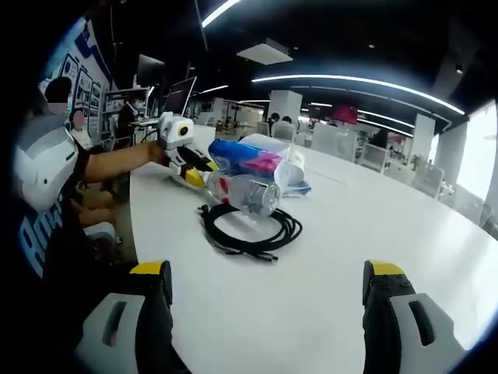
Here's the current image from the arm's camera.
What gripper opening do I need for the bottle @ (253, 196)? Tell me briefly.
The bottle @ (253, 196) is approximately 54 mm in width.
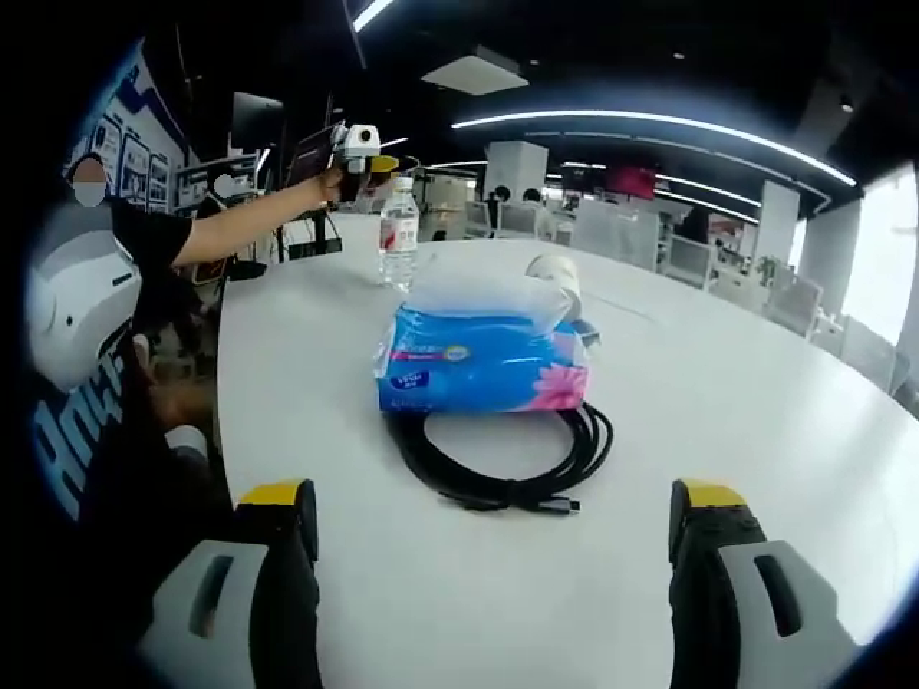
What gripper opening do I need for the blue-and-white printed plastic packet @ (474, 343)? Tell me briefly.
The blue-and-white printed plastic packet @ (474, 343) is approximately 89 mm in width.
